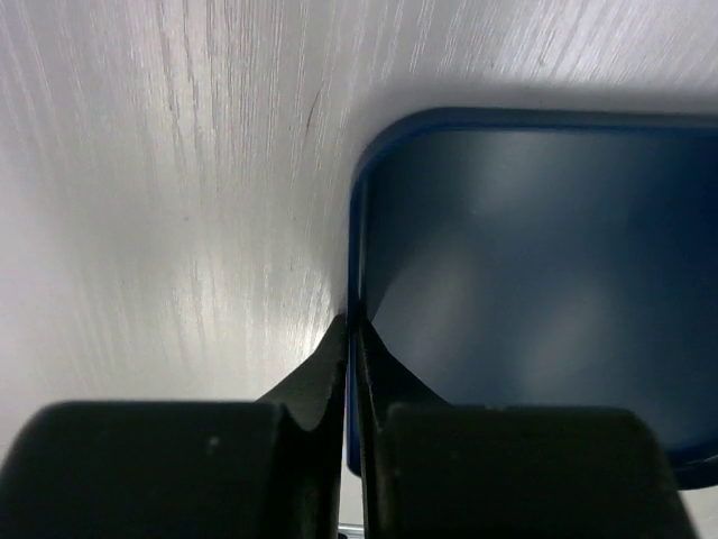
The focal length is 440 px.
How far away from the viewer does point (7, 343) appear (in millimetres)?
157

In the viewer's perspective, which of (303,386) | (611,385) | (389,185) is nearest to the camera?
(303,386)

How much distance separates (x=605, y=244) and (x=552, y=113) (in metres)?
0.045

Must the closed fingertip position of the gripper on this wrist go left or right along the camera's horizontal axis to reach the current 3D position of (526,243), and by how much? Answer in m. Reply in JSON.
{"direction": "right", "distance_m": 0.050}

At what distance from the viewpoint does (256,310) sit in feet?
0.474

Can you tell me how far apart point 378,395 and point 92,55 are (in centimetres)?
9.0

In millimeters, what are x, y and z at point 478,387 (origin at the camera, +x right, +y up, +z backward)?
(46, -45, -170)

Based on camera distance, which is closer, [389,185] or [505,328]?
[389,185]

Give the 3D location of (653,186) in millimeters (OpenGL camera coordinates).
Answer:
(74, 21, -110)

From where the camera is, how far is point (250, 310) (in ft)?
0.474

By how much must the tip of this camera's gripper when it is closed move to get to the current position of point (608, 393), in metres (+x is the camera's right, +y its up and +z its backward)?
(0.101, -0.030, -0.023)

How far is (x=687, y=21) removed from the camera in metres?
0.086

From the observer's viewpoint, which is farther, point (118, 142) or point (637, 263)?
point (637, 263)

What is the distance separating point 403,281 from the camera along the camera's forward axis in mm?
132

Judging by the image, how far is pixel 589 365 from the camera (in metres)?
0.160

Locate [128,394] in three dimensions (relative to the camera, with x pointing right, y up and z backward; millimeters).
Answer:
(-96, -51, -181)

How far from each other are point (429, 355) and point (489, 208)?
0.063m

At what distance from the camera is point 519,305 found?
139 millimetres

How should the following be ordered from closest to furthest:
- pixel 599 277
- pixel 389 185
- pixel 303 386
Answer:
1. pixel 303 386
2. pixel 389 185
3. pixel 599 277

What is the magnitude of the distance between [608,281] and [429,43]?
90mm

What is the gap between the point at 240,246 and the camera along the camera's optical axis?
12.6 cm

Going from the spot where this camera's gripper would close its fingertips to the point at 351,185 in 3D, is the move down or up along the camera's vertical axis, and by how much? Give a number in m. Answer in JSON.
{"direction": "up", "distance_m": 0.040}

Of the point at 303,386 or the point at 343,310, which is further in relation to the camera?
the point at 343,310

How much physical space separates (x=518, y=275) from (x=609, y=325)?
4.3 centimetres

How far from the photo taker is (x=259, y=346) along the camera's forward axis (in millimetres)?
158

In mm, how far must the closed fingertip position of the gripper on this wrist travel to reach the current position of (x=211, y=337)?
49

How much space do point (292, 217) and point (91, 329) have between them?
89mm
